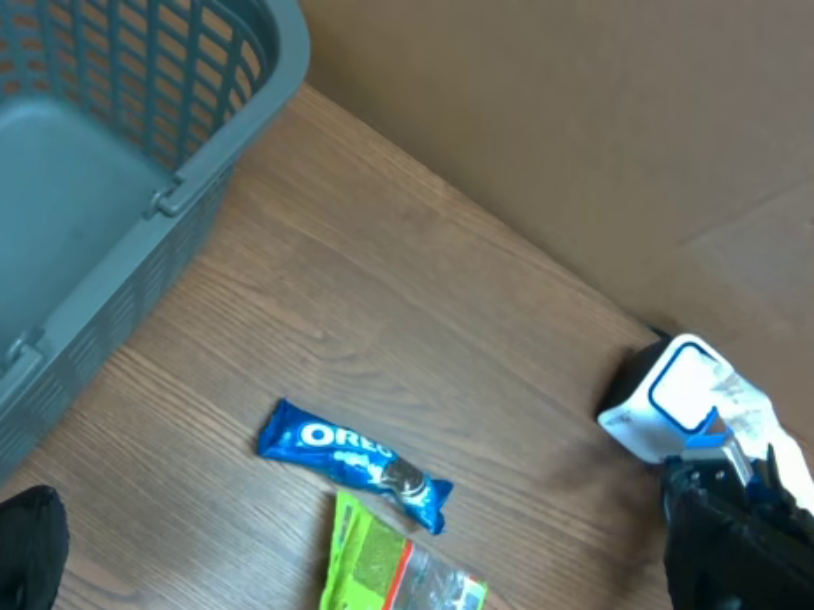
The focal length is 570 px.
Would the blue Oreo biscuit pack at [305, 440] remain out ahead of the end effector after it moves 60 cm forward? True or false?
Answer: False
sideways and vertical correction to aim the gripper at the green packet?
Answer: Move 3.3 cm to the right and 35.8 cm down to align with the green packet.
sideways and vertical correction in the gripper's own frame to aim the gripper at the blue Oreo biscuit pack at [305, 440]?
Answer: To center the blue Oreo biscuit pack at [305, 440] on the tool axis, the gripper moves 5.0 cm to the left and 25.3 cm down.
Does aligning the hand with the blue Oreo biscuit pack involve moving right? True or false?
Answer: False
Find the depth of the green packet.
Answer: About 49.5 cm from the camera.
